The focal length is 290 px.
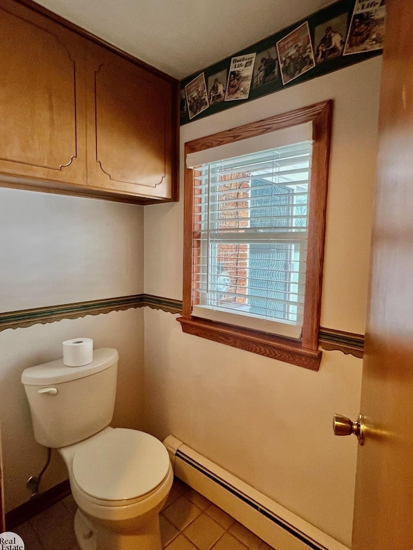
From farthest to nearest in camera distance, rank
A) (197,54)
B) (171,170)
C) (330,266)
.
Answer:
(171,170) → (197,54) → (330,266)

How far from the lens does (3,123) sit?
3.42 ft

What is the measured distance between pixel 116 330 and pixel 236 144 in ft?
4.17

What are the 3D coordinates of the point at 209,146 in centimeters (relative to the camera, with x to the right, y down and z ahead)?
(2, -66, 147)

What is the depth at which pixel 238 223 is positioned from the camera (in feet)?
4.66

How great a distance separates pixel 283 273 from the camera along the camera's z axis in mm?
1285

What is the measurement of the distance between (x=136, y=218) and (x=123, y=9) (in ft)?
3.28

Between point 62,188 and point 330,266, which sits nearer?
point 330,266

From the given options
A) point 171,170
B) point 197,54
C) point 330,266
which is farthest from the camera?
point 171,170

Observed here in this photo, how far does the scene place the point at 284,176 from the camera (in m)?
1.25

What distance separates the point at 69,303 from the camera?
158 cm

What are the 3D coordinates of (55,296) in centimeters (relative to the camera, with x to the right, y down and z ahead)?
(-79, 11, 153)

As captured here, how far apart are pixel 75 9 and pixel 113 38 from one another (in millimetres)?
181

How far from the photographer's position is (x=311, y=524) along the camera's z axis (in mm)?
1239

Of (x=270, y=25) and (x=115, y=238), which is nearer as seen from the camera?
(x=270, y=25)

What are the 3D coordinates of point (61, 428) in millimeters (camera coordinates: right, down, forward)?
(-685, 728, 1387)

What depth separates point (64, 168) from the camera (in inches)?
47.7

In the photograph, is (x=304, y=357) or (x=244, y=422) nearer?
(x=304, y=357)

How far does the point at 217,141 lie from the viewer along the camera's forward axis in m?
1.43

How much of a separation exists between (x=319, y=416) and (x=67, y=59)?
5.85 feet

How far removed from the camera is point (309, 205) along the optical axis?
1165 mm

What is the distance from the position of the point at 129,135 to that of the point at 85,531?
1897mm

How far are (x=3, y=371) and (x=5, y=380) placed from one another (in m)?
0.05
